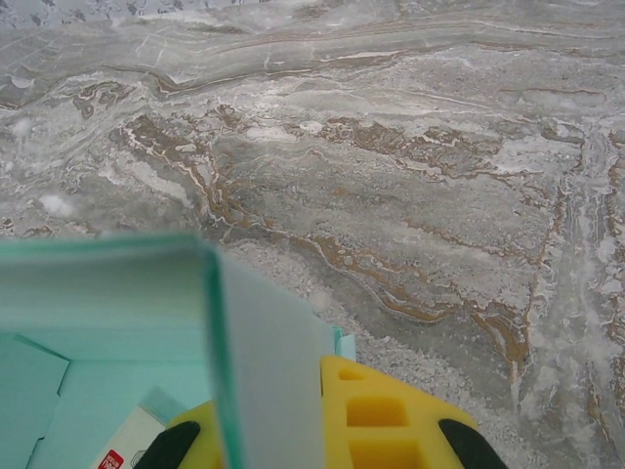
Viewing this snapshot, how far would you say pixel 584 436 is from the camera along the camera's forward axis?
0.517 ft

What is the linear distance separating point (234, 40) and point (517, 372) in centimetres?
34.7

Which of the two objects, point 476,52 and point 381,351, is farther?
point 476,52

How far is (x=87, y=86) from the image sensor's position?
0.341 m

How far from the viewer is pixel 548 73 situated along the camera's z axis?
281 millimetres

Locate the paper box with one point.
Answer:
(117,293)

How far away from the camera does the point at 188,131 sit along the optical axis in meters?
0.291

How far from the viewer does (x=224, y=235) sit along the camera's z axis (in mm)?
235

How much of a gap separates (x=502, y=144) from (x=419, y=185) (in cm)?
6.5

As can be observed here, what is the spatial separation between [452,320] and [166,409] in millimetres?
141

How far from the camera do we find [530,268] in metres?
0.200

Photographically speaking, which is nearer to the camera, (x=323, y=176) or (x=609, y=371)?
(x=609, y=371)

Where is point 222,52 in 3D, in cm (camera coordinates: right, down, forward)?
(-8.4, -16.7, 34.6)

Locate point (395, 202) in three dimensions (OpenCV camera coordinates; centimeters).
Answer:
(5.0, -2.0, 23.3)

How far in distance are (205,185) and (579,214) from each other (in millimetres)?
230

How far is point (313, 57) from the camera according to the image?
0.325 m

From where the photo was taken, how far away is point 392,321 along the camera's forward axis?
0.635ft

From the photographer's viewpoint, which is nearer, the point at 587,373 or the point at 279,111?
the point at 587,373
